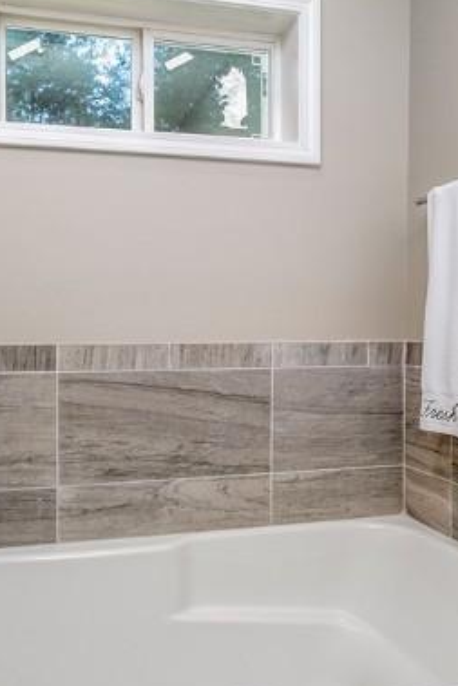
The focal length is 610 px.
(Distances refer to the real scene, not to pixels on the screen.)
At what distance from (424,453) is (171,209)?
1052 millimetres

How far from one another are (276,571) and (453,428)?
2.14ft

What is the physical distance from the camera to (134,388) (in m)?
1.71

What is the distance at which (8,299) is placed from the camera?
1.60 meters

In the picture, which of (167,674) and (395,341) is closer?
(167,674)

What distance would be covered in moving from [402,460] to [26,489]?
3.80 ft

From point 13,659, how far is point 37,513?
0.36 meters

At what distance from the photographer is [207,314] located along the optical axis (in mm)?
1783

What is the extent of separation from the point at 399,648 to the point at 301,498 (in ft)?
1.53

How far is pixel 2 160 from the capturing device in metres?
1.59

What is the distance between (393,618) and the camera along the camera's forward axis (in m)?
1.76

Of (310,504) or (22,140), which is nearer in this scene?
(22,140)

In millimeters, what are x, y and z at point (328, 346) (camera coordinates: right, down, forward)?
(299, 10, 1910)

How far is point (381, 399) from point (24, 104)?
1397mm

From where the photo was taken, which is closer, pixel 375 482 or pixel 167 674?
pixel 167 674

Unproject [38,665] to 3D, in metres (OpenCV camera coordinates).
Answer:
(-0.48, 0.81, 1.51)

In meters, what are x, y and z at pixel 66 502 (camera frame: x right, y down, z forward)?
(-0.45, 0.44, 1.67)

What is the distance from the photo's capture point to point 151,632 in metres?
1.62

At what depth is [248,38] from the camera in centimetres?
195

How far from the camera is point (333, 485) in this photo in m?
1.93

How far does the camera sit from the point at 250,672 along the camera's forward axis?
5.49 feet
